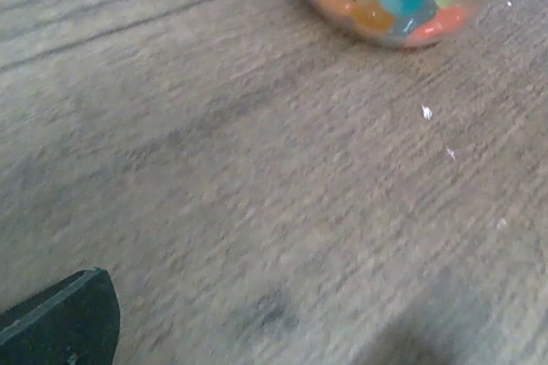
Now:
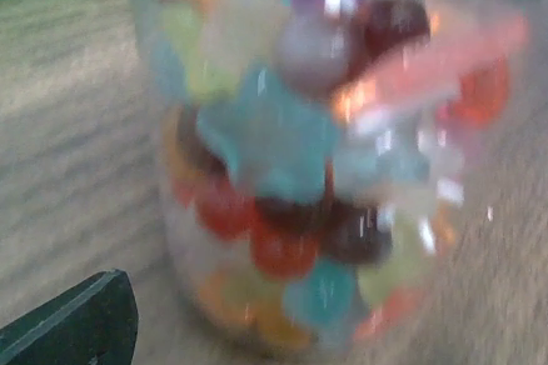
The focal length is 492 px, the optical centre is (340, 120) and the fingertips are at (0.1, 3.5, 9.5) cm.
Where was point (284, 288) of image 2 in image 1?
out of view
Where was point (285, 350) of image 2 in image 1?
[369, 36]
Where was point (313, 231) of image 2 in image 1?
out of view
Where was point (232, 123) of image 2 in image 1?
out of view
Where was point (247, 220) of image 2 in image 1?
out of view
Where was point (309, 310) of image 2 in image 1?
[397, 4]
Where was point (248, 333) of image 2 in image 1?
[346, 20]
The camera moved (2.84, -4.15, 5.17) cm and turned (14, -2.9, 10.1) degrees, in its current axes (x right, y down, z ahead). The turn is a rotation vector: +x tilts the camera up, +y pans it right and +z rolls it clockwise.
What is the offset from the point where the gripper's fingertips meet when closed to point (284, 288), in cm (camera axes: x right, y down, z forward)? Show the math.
In image 1: out of view, so can't triangulate
Depth ≈ 9.6 cm
Right of the camera = (x - centre x) · depth / focal length = (284 - 340) · 9.6 / 492 = -1.1 cm
Down from the camera = (y - centre y) · depth / focal length = (288 - 120) · 9.6 / 492 = 3.3 cm
From the fingertips = (right, down, depth) - fingertips = (-1.1, 3.3, 9.6) - (0.1, 3.5, 9.5) = (-1.2, -0.2, 0.1) cm
Between the fingers? yes
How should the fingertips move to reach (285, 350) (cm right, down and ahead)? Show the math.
In image 1: (369, 36)
Lens distortion: small
Without the rotation = (369, 36) rotated by (-14, 2.9, -10.1) degrees = (389, 150)
Shift in y = 150 - 350 = -200 px
Pixels from centre = 150 - 120 = 30 px
Depth = (focal length · move down - pixels from centre · move ahead) / shift = (492 · (-4.15) - 30 · 5.17) / (-200) = (-2041.8 - 155.1) / (-200) = -2196.9 / (-200) = 11.0 cm
Right of the camera = (x - centre x) · depth / focal length = (285 - 340) · 11.0 / 492 = -1.2 cm
Down from the camera = (y - centre y) · depth / focal length = (350 - 120) · 11.0 / 492 = 5.1 cm
From the fingertips = (right, down, depth) - fingertips = (-1.2, 5.1, 11.0) - (0.1, 3.5, 9.5) = (-1.3, 1.6, 1.5) cm
Between the fingers? no
